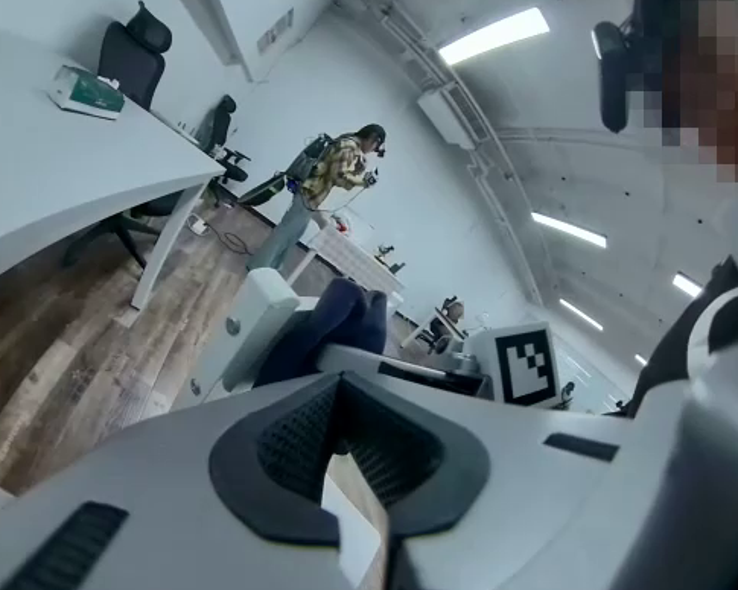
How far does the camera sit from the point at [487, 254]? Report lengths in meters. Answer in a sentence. Along the camera's viewing axis, the point at [487, 254] is 4.50 meters out.
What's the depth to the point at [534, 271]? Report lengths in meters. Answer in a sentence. The picture puts the point at [534, 271] at a depth of 4.82 meters.
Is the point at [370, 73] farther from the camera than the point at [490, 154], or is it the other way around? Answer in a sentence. Between the point at [370, 73] and the point at [490, 154], the greater distance from the camera belongs to the point at [490, 154].
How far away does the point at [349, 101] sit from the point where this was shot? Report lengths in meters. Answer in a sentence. Seen from the camera, the point at [349, 101] lies at a depth of 2.35 meters.
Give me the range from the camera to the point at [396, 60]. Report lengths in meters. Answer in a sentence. The point at [396, 60] appears at a camera distance of 2.17 meters.
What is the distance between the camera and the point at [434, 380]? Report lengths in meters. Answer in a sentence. The distance between the camera and the point at [434, 380] comes out to 0.16 meters.
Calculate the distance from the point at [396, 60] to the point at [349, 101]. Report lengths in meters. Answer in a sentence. The 3D distance between the point at [396, 60] and the point at [349, 101] comes to 0.94 meters.
